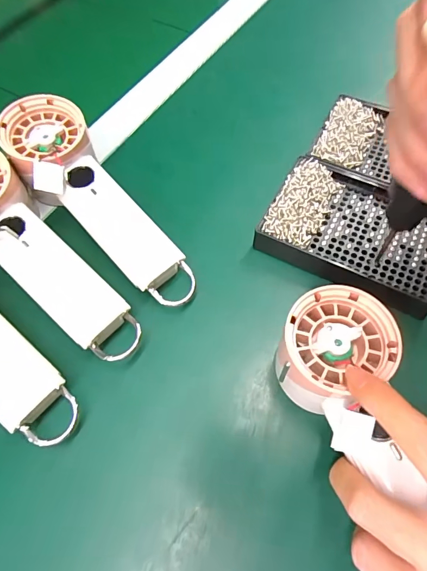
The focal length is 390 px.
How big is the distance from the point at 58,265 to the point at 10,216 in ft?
0.160

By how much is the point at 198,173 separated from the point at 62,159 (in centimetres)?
12.3

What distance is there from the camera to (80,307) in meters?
0.271

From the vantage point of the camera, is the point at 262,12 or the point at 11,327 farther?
the point at 262,12

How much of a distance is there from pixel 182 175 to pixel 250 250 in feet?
0.347

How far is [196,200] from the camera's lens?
336 mm

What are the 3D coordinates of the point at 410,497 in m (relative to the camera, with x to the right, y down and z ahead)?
(0.096, 0.103, 0.188)

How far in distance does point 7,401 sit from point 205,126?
0.304 meters

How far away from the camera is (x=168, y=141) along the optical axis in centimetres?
37.7

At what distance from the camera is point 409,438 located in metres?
0.165

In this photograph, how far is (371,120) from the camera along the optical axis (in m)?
0.345

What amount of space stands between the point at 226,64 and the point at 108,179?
0.233 metres

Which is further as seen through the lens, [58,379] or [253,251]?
[253,251]

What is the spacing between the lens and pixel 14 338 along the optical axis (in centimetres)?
26.2

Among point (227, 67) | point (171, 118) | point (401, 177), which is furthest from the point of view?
point (227, 67)

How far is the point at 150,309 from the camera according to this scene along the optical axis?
0.286 metres

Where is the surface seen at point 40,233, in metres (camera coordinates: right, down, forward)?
(-0.124, -0.038, 0.286)

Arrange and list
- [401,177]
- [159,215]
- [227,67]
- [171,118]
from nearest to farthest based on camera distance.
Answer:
[401,177] < [159,215] < [171,118] < [227,67]

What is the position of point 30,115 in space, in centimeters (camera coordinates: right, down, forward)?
(-14.3, -13.3, 30.9)

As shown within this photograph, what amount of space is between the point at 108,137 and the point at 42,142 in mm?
97

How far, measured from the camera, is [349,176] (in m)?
0.316

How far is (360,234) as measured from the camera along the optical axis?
294 millimetres

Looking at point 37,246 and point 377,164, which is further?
point 377,164
